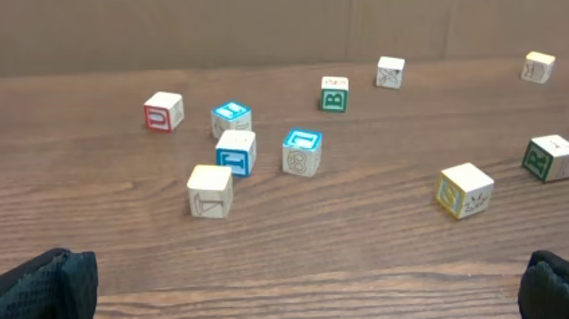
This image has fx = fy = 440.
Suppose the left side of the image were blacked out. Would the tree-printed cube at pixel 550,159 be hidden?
No
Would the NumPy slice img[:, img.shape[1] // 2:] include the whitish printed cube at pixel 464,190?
Yes
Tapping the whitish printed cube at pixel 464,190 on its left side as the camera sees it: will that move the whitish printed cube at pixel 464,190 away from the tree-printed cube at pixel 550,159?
No
